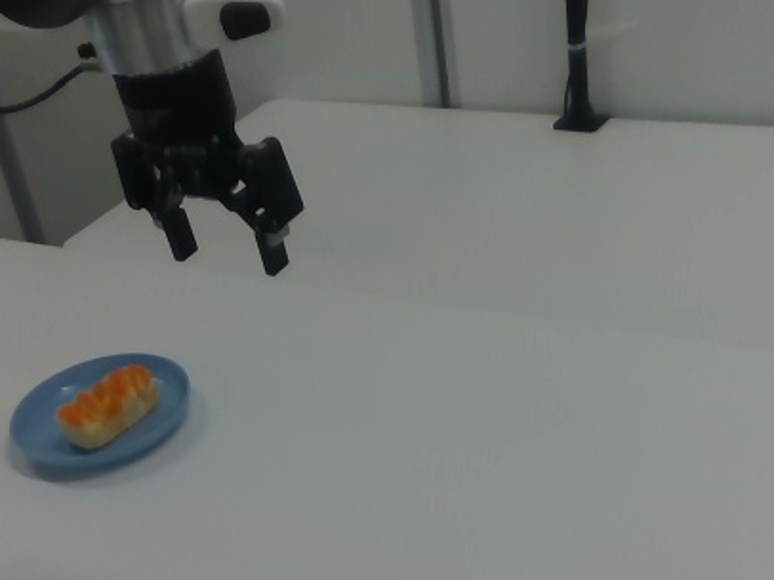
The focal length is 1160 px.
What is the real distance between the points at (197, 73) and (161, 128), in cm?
4.5
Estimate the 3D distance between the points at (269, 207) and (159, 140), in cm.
8.8
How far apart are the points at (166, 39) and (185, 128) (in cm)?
6.4
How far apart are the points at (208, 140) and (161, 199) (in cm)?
7.8
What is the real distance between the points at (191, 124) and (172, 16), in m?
0.076
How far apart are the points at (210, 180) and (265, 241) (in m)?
0.060
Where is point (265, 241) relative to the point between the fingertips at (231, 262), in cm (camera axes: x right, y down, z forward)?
3.2, -1.1, -4.6
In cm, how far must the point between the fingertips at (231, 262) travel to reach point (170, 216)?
5.8
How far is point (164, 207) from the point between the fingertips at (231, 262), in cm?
6.5
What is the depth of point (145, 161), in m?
0.868
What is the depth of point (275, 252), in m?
0.850
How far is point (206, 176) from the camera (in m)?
0.821
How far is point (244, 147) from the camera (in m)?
0.811
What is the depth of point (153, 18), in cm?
74.3
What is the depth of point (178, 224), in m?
0.898
